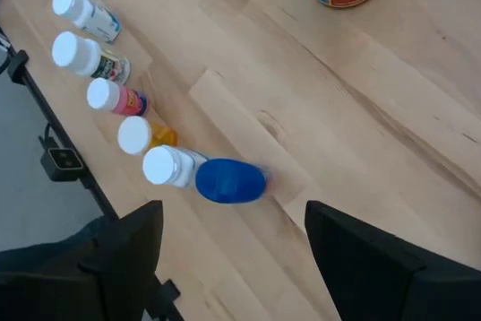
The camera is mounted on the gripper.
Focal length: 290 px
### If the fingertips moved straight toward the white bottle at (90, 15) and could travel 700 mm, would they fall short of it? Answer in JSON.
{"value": false}

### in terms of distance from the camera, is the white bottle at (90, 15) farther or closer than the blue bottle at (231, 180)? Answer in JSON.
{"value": "farther"}

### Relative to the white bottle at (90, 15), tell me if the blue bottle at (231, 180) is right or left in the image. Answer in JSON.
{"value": "right"}

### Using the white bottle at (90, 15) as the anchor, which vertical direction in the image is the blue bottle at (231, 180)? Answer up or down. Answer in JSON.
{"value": "down"}

